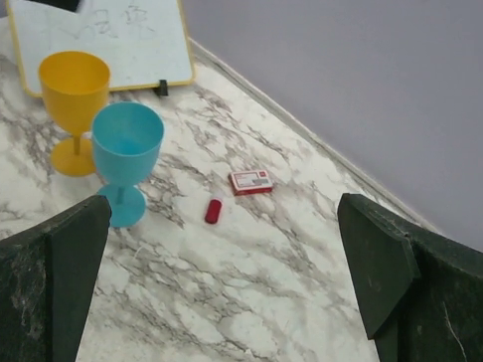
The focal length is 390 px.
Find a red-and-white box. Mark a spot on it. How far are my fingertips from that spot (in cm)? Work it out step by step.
Where the fingertips would meet: at (223, 201), depth ≈ 14.9 cm
Red-and-white box: at (253, 181), depth ≈ 65.1 cm
Ahead = object depth - fingertip depth = 65.1 - 14.9 = 50.2 cm
Right of the fingertips ≈ 2.8 cm
Down from the fingertips ≈ 2.9 cm
Total distance = √(ahead² + right² + down²) = √(50.2² + 2.8² + 2.9²) = 50.4 cm
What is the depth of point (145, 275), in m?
0.511
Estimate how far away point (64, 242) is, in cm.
10.9
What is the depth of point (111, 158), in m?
0.427
